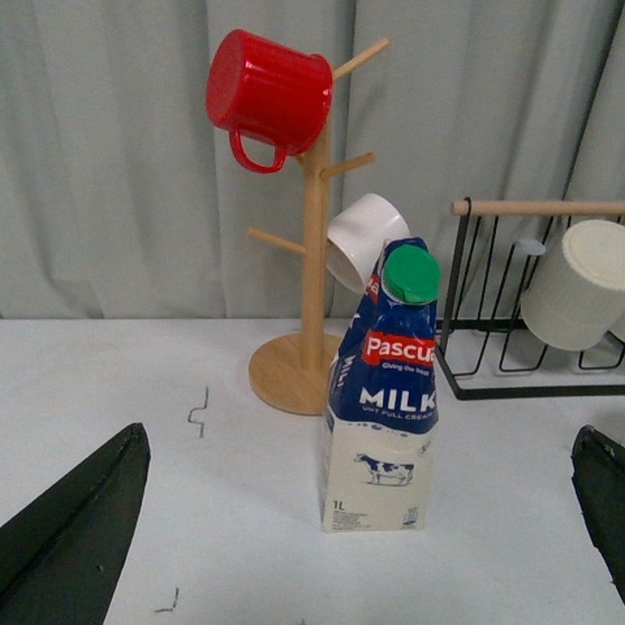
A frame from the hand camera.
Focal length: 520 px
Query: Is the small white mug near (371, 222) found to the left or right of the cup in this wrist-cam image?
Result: right
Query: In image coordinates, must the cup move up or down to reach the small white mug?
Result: down
